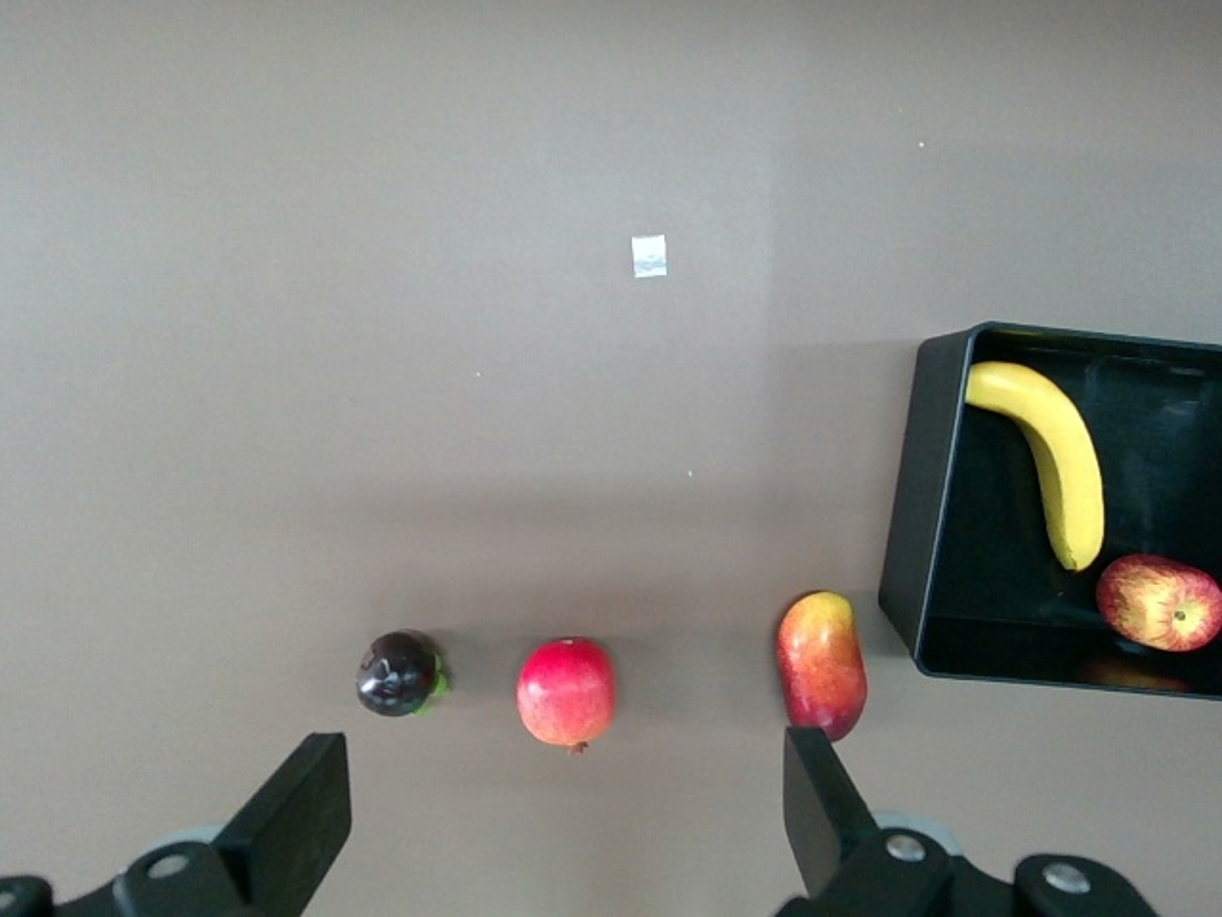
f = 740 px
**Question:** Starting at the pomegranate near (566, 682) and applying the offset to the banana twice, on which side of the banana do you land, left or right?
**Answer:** Right

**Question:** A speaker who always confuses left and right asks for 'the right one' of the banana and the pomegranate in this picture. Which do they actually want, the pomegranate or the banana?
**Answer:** The pomegranate

